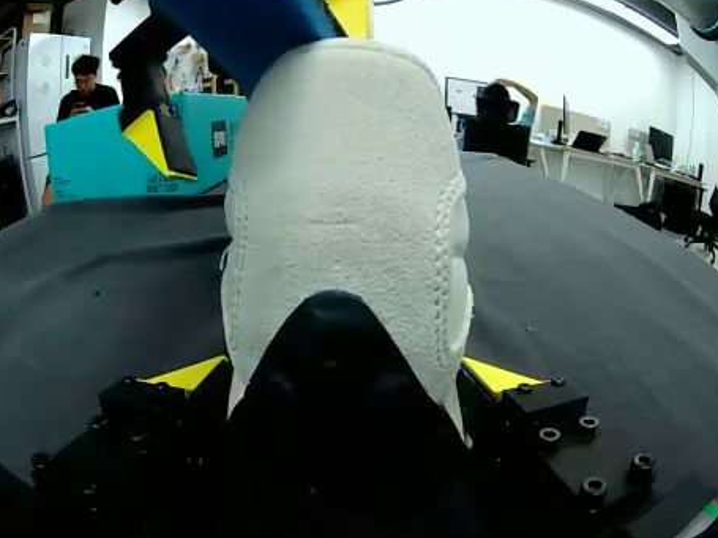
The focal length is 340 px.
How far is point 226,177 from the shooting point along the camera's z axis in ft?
1.581

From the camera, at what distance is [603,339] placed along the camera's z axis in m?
0.153

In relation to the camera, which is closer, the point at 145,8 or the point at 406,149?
the point at 406,149

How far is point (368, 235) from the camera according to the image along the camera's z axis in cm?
6.8

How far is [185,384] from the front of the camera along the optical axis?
8.1 centimetres

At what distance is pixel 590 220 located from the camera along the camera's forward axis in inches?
14.34

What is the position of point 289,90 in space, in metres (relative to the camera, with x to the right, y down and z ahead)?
(-0.016, -0.042, 0.069)

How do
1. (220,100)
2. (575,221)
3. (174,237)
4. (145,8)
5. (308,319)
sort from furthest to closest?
(145,8) → (220,100) → (575,221) → (174,237) → (308,319)

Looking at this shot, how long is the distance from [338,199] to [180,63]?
3.850 meters

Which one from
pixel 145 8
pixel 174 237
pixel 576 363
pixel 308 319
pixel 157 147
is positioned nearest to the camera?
pixel 308 319

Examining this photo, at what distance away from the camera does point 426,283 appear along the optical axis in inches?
2.72

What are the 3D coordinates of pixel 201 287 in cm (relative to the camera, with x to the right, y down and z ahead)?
(-10.1, 1.4, 19.8)

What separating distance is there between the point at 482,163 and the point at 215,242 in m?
0.687

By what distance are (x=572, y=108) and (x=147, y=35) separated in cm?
390.3

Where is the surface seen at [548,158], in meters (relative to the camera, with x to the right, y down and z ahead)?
(1.882, -1.040, 2.772)

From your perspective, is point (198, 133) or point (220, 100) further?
point (220, 100)

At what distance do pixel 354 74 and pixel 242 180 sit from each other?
0.037 m

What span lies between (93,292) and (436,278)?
227 millimetres

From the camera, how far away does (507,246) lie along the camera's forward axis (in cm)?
27.5

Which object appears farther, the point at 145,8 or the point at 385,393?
the point at 145,8

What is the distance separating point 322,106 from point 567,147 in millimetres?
3306

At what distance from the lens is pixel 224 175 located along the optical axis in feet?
1.569

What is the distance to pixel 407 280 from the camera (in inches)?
2.70
